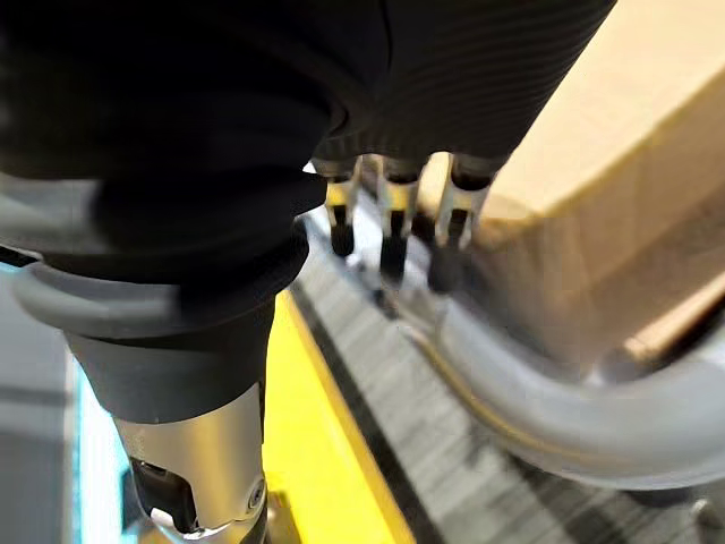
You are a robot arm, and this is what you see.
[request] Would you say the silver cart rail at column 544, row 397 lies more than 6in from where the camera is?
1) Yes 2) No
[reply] 2) No
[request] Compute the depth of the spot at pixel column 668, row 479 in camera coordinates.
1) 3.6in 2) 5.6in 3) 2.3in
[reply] 1) 3.6in
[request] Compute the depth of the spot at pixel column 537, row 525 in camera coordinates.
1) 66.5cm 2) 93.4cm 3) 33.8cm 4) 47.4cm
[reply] 4) 47.4cm
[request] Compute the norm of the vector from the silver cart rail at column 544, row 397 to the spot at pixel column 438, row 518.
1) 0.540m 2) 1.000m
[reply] 1) 0.540m
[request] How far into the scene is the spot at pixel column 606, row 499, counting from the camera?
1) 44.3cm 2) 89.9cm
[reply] 1) 44.3cm
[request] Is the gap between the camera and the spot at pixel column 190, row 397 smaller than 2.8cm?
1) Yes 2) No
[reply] 2) No
